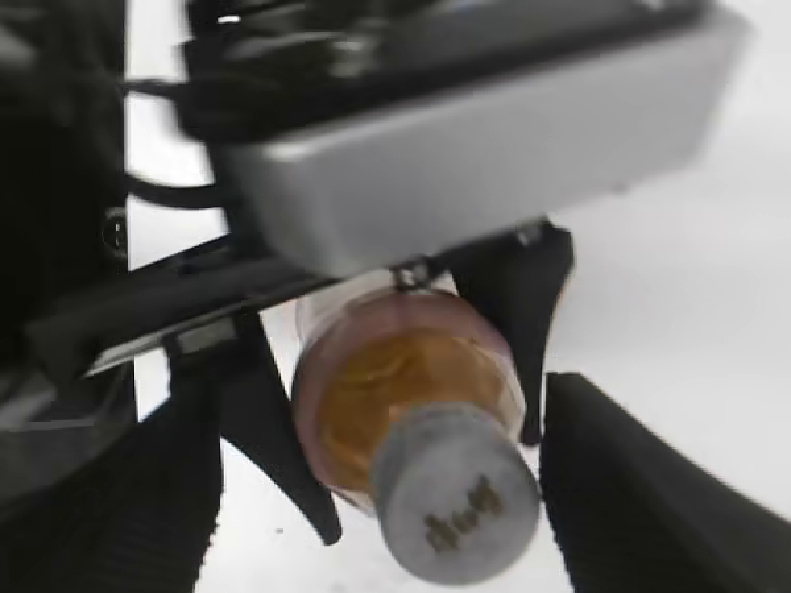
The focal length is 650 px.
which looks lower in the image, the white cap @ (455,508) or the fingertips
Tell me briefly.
In the image, the white cap @ (455,508) appears lower than the fingertips.
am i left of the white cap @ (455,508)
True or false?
true
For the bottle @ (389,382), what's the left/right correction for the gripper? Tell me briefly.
0.001 metres to the right or so.
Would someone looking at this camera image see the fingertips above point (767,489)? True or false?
True.
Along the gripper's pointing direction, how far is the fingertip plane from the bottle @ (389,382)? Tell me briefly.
0.020 metres from the fingertips.
